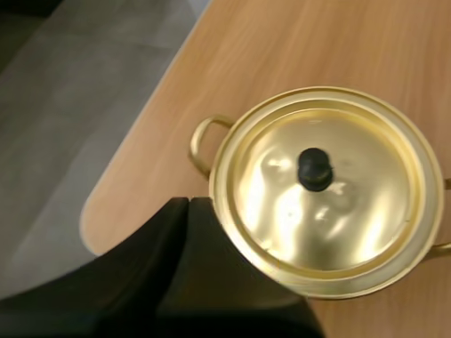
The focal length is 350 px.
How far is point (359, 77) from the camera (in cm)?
38.6
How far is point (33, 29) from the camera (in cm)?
199.4
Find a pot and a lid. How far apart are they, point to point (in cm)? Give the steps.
Pot: at (419, 211), depth ≈ 23.4 cm
Lid: at (356, 187), depth ≈ 25.1 cm
Gap in the image plane ≈ 4.0 cm
Depth gap = 25.1 − 23.4 = 1.7 cm
Straight-line distance = √(gap in the image plane² + depth gap²) = √(4.0² + 1.7²) = 4.3 cm
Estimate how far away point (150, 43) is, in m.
1.664
